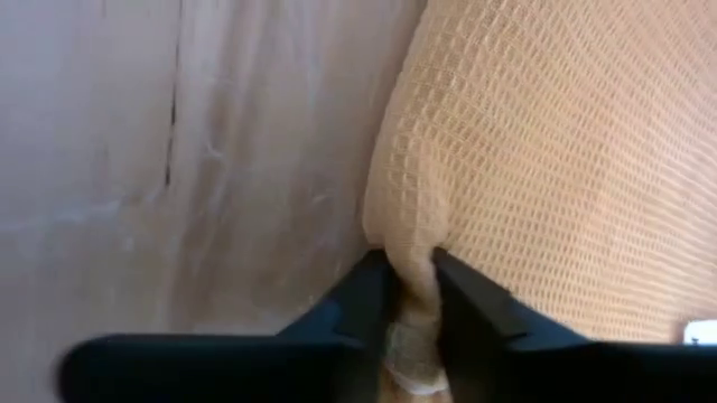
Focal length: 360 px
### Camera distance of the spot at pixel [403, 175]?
It's roughly 109mm from the lens.

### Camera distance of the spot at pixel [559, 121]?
It's roughly 140mm from the lens.

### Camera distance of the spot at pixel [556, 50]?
It's roughly 131mm from the lens.

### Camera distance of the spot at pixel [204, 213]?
It's roughly 84mm from the lens.

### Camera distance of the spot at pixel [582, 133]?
It's roughly 147mm from the lens.

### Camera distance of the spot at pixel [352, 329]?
It's roughly 61mm from the lens.

